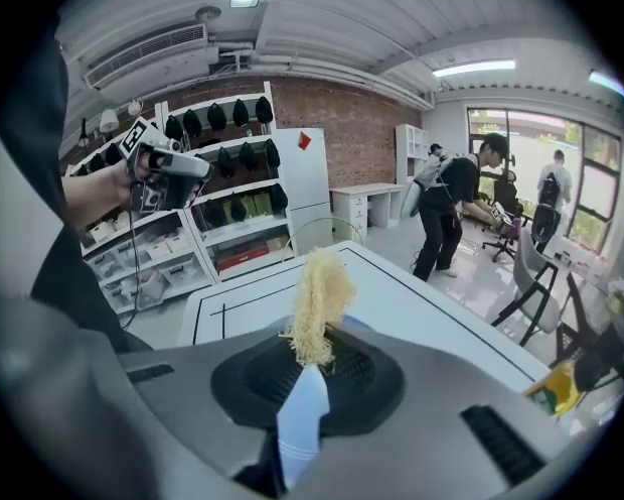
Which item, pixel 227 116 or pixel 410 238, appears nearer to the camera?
pixel 227 116

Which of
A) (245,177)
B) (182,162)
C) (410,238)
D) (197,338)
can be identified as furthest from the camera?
(410,238)

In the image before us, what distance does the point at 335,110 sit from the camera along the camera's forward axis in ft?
6.036

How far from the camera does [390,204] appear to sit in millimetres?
2285

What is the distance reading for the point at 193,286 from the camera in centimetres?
143.0

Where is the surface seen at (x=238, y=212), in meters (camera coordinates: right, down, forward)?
(-0.694, -0.353, 1.324)

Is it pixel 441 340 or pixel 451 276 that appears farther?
pixel 451 276

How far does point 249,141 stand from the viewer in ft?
3.725

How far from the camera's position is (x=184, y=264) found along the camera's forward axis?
1.352 m

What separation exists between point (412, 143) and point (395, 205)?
137.7 centimetres

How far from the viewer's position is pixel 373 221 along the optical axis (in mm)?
2607

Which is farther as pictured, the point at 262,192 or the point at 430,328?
the point at 262,192

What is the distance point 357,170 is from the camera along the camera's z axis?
7.987 ft

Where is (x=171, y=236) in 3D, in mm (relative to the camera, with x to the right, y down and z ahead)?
(-1454, -135, 1244)

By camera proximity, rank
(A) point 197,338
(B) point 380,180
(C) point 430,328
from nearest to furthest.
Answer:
(C) point 430,328 < (A) point 197,338 < (B) point 380,180

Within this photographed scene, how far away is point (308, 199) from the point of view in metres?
1.670

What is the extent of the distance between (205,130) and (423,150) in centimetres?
391.9

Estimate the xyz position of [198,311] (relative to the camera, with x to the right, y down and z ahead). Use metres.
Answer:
(-0.302, 0.167, 0.337)

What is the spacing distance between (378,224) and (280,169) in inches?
75.95

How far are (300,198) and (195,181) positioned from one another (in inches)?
59.51

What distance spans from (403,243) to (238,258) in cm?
221.3

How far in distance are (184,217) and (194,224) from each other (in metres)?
0.119

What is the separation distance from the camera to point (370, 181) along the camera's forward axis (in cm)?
262.2
